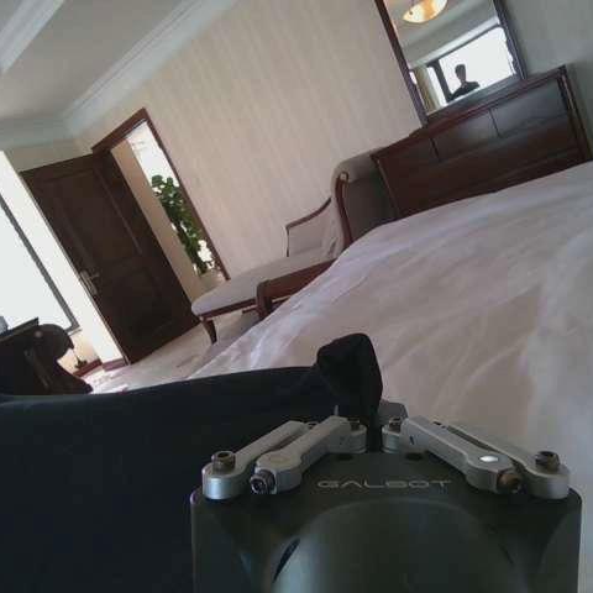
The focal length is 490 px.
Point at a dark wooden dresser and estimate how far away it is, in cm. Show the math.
Location: (524, 135)
Opposite edges: (383, 178), (578, 112)
Size in pixels = √((578 - 383)² + (178 - 112)²) = 206 px
True size ≈ 112.2 cm
Depth = focal length × true size / size in pixels = 490 × 112.2 / 206 = 266.9 cm
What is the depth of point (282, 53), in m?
3.495
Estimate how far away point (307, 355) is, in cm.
67.8
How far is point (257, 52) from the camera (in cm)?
358.0
